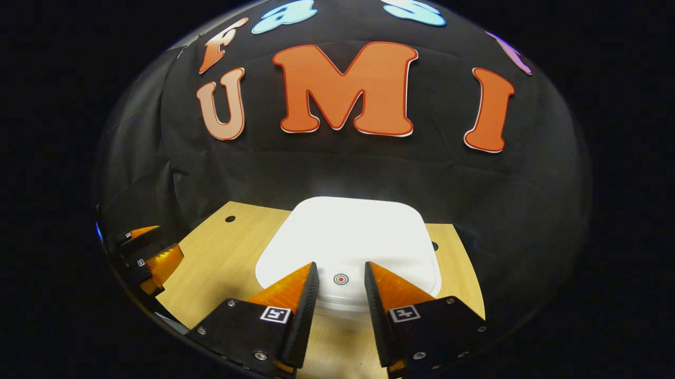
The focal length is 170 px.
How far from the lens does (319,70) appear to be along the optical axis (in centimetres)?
29.2

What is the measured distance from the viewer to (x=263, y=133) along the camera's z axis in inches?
18.08

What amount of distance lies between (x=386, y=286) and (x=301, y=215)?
0.183 metres

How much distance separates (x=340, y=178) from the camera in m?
0.510

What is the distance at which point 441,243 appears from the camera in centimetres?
51.3

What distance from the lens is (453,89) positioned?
25.5cm

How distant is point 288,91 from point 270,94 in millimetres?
61

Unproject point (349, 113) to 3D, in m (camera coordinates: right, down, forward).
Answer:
(0.026, -0.218, 0.363)

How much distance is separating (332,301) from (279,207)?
2.087 feet

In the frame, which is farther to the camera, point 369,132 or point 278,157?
point 278,157

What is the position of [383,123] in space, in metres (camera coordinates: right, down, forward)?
(0.106, -0.191, 0.361)

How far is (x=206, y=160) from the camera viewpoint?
59.6 centimetres

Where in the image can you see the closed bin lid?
[348,237]

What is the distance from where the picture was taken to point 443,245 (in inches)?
19.87

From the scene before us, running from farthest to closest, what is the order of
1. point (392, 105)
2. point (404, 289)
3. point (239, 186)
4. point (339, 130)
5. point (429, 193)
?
1. point (239, 186)
2. point (429, 193)
3. point (339, 130)
4. point (392, 105)
5. point (404, 289)

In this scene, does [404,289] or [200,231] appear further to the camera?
[200,231]

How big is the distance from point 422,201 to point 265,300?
0.558 meters

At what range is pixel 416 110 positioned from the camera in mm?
326
